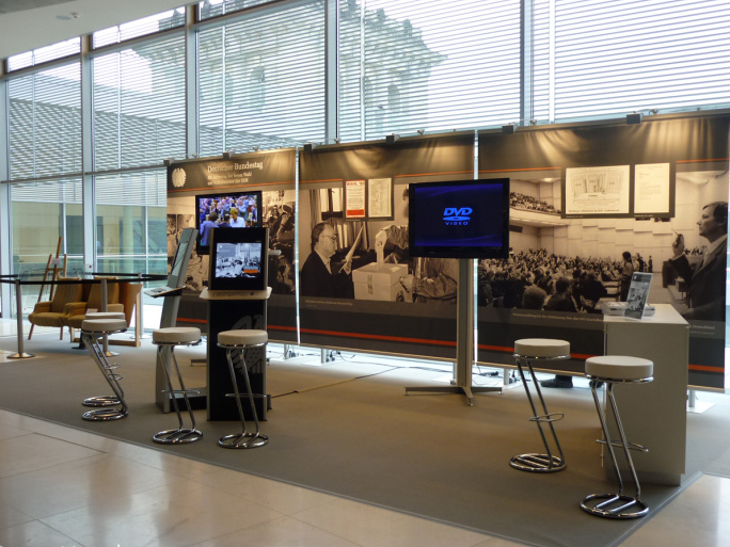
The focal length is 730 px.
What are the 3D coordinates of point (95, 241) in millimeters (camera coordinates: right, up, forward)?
(-4443, 528, 11997)

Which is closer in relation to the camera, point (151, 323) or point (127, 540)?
point (127, 540)

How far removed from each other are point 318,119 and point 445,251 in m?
3.39

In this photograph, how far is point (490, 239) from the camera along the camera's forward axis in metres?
6.07

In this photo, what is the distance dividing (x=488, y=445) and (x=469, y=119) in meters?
3.86

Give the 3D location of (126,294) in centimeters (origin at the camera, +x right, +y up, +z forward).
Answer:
(-321, -29, 978)

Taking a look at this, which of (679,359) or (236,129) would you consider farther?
(236,129)

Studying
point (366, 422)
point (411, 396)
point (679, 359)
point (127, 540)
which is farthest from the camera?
point (411, 396)

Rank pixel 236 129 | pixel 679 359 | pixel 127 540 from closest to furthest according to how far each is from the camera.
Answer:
pixel 127 540, pixel 679 359, pixel 236 129

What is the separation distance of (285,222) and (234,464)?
4.16m

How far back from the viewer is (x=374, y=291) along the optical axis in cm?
762

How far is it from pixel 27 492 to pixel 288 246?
4619 mm

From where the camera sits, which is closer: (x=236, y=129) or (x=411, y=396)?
(x=411, y=396)

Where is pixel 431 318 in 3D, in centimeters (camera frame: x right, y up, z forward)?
(66, -45, 720)

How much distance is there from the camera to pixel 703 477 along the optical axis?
14.1 feet

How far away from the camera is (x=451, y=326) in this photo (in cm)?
707

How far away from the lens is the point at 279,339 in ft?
27.6

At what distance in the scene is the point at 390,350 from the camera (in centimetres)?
754

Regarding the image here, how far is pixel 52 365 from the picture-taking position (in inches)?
333

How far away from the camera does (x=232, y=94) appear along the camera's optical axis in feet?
32.0

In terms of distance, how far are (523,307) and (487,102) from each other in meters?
2.28

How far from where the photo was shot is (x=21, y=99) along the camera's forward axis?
13154mm

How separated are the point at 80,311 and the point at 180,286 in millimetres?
3969
